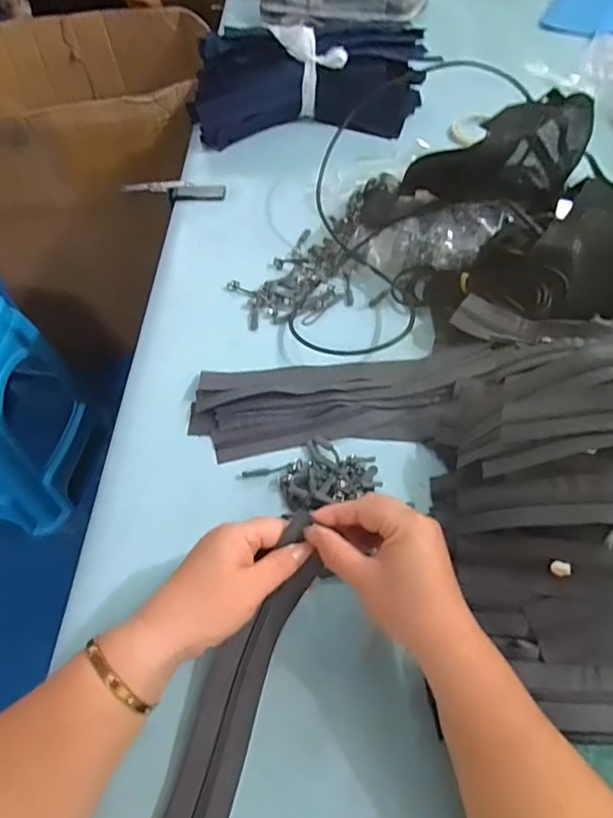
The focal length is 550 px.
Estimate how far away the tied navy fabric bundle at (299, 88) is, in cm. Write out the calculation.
Opposite edges: (196, 91), (425, 78)
Actual span ≈ 35.3 cm
Span in pixels = sqrt((425 - 196)^2 + (91 - 78)^2) = 229 px
Distance from the camera = focal length * actual span / span in pixels = 550 * 35.3 / 229 = 84.8 cm
